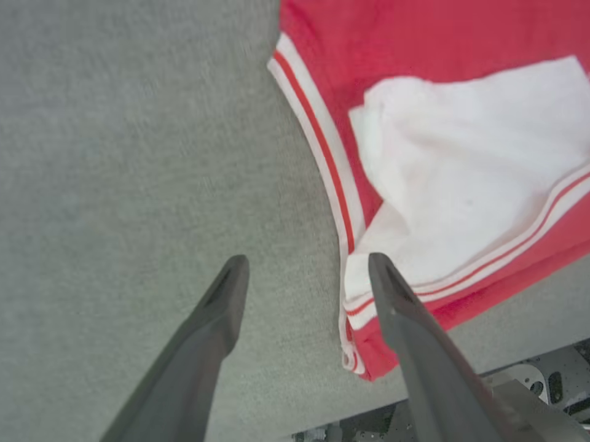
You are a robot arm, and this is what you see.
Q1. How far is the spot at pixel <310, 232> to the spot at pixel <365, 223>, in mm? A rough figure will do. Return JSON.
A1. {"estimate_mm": 31}

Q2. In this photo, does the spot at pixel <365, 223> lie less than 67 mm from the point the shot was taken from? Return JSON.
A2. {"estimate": false}

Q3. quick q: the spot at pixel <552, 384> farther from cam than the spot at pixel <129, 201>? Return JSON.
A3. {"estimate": true}

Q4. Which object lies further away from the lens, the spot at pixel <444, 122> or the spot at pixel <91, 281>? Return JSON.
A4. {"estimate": "spot at pixel <91, 281>"}

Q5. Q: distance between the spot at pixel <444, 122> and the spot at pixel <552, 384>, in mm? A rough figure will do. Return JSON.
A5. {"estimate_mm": 474}

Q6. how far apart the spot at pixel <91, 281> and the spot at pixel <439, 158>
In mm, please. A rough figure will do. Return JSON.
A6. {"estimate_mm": 203}

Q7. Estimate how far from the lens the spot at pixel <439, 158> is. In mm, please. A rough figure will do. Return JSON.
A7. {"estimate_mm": 150}

